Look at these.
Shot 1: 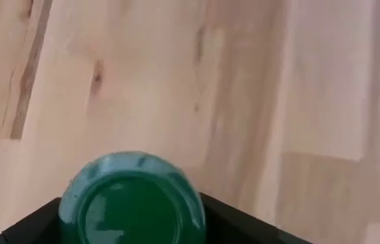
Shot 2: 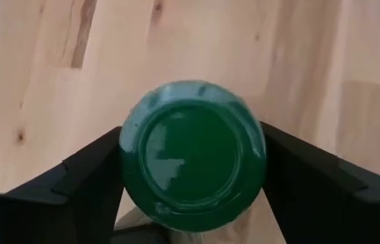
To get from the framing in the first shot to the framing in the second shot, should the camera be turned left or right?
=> left
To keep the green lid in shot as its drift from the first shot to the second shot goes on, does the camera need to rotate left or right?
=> right
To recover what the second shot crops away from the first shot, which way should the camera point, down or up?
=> up
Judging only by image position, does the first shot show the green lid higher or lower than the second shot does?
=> lower
